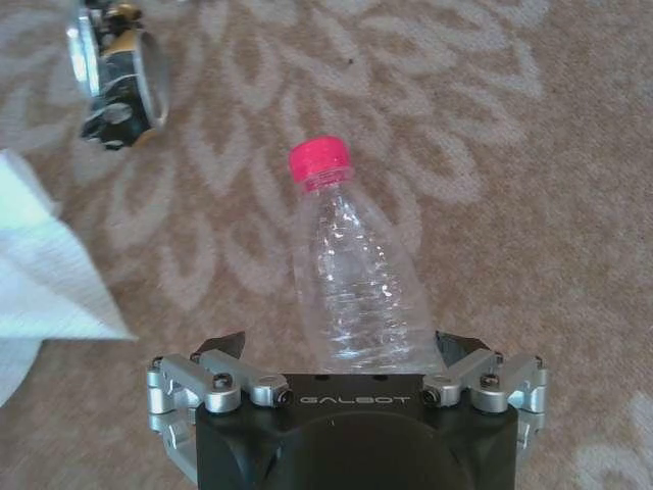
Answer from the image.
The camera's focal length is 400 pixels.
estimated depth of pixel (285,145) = 247 millimetres.
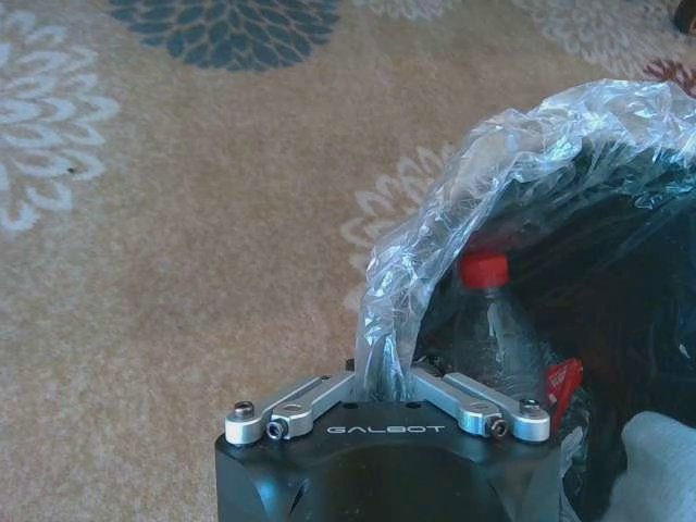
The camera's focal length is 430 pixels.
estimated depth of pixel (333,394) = 152 millimetres.
